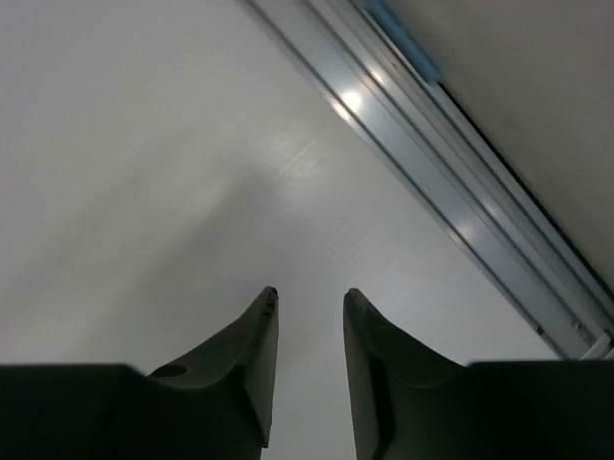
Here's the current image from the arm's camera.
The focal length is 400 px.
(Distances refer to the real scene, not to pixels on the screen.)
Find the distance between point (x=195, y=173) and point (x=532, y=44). About 21.4 centimeters.
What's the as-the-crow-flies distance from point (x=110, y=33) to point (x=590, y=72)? They're about 27.5 centimeters apart.
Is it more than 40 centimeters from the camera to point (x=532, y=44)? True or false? False
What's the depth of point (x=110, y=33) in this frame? About 24.3 centimeters.
